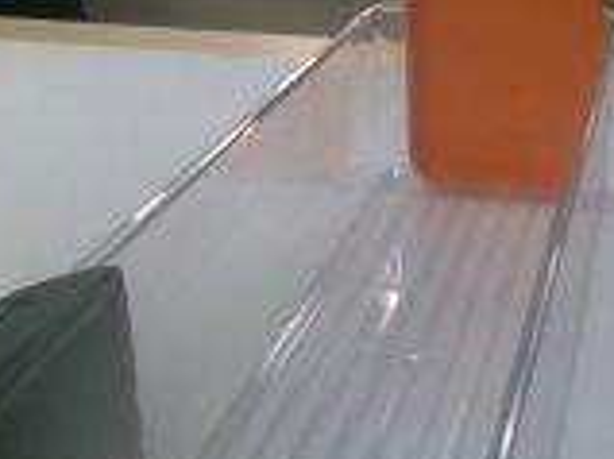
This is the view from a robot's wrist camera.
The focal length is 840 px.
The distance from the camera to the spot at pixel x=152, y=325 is 8 inches.
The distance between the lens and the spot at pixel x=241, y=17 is 69 inches.
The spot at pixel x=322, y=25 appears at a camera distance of 67 inches.
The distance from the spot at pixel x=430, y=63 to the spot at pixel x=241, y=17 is 59 inches.
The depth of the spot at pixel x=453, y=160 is 13 inches.
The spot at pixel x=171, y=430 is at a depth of 9 inches.
